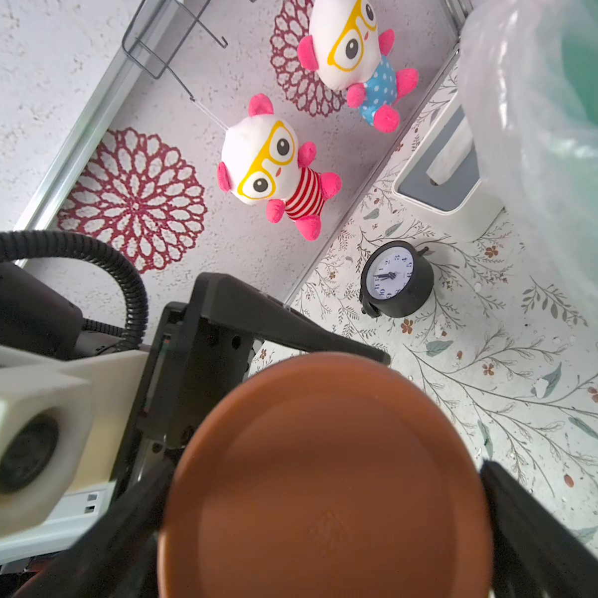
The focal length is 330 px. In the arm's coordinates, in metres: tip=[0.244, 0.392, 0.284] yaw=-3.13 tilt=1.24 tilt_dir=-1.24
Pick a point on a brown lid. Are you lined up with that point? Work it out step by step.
Brown lid: pixel (324, 481)
Going straight down, the gripper lands at: (329, 483)
Gap right in the picture ≈ 0.015 m
Gap up in the picture ≈ -0.003 m
Picture right, in the arm's axes = (cos(yaw), sin(yaw)) = (cos(-3.13), sin(-3.13)) = (-1.000, -0.012)
Picture up, in the arm's axes = (-sin(yaw), cos(yaw)) = (0.012, -1.000)
Move = gap right × picture right + gap up × picture up = 0.015 × (-1.000, -0.012) + (-0.003) × (0.012, -1.000) = (-0.015, 0.003) m
Goal = tip + move = (0.244, 0.392) + (-0.015, 0.003) = (0.229, 0.395) m
Length of the move = √((-0.015)² + 0.003²) = 0.015 m
Lined up (within 0.02 m)? 0.015 < 0.02, so yes
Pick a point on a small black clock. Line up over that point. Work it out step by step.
Small black clock: pixel (396, 279)
Going straight down, the gripper lands at: (329, 483)
Gap right in the picture ≈ -0.084 m (as if seen from straight overhead; perspective puts the point's pixel right of the landing spot)
Gap up in the picture ≈ 0.249 m
Picture right, in the arm's axes = (cos(yaw), sin(yaw)) = (cos(-3.13), sin(-3.13)) = (-1.000, -0.012)
Picture up, in the arm's axes = (-sin(yaw), cos(yaw)) = (0.012, -1.000)
Move = gap right × picture right + gap up × picture up = -0.084 × (-1.000, -0.012) + 0.249 × (0.012, -1.000) = (0.087, -0.248) m
Goal = tip + move = (0.244, 0.392) + (0.087, -0.248) = (0.331, 0.144) m
Length of the move = √(0.087² + (-0.248)²) = 0.263 m
Lined up before the move (within 0.02 m)? 0.263 ≥ 0.02, so no
